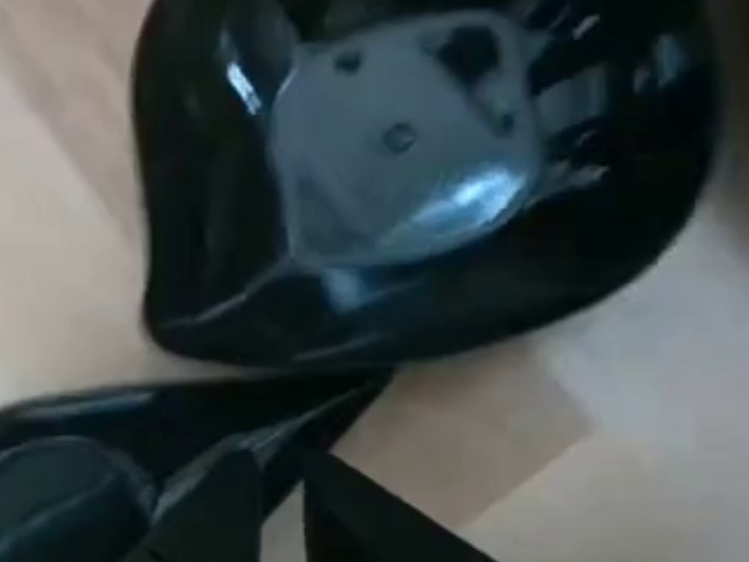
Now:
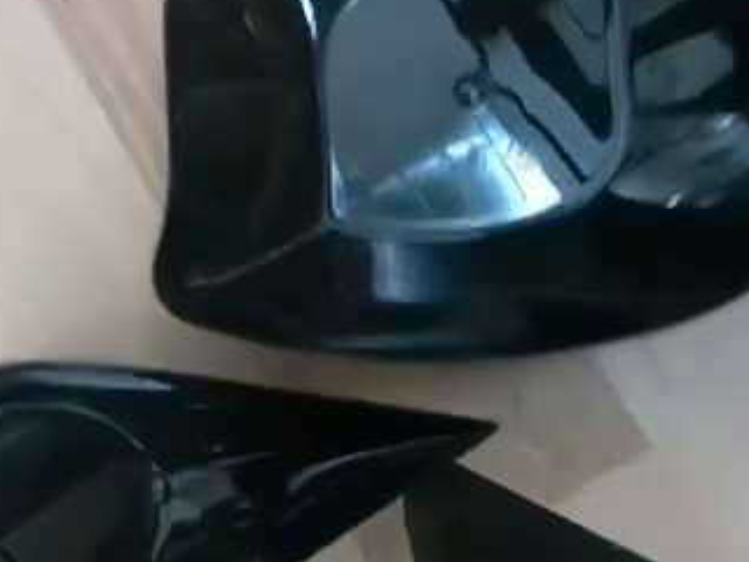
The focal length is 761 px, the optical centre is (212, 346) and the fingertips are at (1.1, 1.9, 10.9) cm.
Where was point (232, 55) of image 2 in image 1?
[185, 133]
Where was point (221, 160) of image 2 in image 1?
[189, 220]
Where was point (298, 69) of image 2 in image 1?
[243, 139]
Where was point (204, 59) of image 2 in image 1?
[164, 139]
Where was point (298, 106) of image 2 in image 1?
[246, 170]
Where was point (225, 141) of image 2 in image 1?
[191, 205]
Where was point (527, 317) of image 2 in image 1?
[469, 317]
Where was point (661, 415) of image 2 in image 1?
[601, 394]
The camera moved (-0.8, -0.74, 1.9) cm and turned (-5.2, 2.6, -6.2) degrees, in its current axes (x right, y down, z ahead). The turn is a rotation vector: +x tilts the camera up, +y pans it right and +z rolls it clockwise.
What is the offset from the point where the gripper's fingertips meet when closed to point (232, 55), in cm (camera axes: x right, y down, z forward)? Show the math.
Match in image 1: (185, 133)
Lens distortion: small
With the camera's turn undone = (185, 133) rotated by (5.2, -2.6, 6.2) degrees = (177, 52)
Shift in x = 177 - 232 = -55 px
Pixels from centre = 177 - 212 = -35 px
Depth = (focal length * move right - pixels from centre * move ahead) / shift = (761 * (-0.8) - (-35) * 1.9) / (-55) = (-608.8 - (-66.5)) / (-55) = -542.3 / (-55) = 9.9 cm
Right of the camera = (x - centre x) * depth / focal length = (232 - 212) * 9.9 / 761 = 0.3 cm
Down from the camera = (y - centre y) * depth / focal length = (55 - 346) * 9.9 / 761 = -3.8 cm
From the fingertips = (right, down, depth) - fingertips = (0.3, -3.8, 9.9) - (1.1, 1.9, 10.9) = (-0.8, -5.7, -1.0) cm
Is that point where the fingertips would close? no
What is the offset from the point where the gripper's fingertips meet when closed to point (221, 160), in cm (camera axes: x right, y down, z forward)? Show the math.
Match in image 1: (189, 220)
Lens distortion: small
With the camera's turn undone = (189, 220) rotated by (5.2, -2.6, 6.2) degrees = (171, 144)
Shift in x = 171 - 221 = -50 px
Pixels from centre = 171 - 212 = -41 px
Depth = (focal length * move right - pixels from centre * move ahead) / shift = (761 * (-0.8) - (-41) * 1.9) / (-50) = (-608.8 - (-77.9)) / (-50) = -530.9 / (-50) = 10.6 cm
Right of the camera = (x - centre x) * depth / focal length = (221 - 212) * 10.6 / 761 = 0.1 cm
Down from the camera = (y - centre y) * depth / focal length = (160 - 346) * 10.6 / 761 = -2.6 cm
From the fingertips = (right, down, depth) - fingertips = (0.1, -2.6, 10.6) - (1.1, 1.9, 10.9) = (-1.0, -4.5, -0.3) cm
Is that point where the fingertips would close? no
